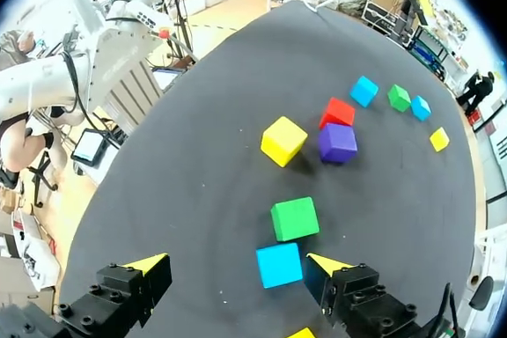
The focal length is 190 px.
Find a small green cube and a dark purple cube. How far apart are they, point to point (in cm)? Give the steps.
Small green cube: at (296, 217), depth ≈ 13.8 cm
Dark purple cube: at (337, 143), depth ≈ 15.6 cm
Difference across the image ≈ 8.2 cm
Depth difference = 15.6 - 13.8 = 1.8 cm
Straight-line distance = √(difference across the image² + depth difference²) = √(8.2² + 1.8²) = 8.4 cm
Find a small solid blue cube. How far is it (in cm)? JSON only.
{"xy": [280, 265], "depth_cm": 12.8}
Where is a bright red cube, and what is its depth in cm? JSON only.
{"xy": [337, 113], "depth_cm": 16.6}
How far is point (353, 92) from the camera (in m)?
0.202
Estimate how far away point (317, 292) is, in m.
0.084
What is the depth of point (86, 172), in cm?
65.2
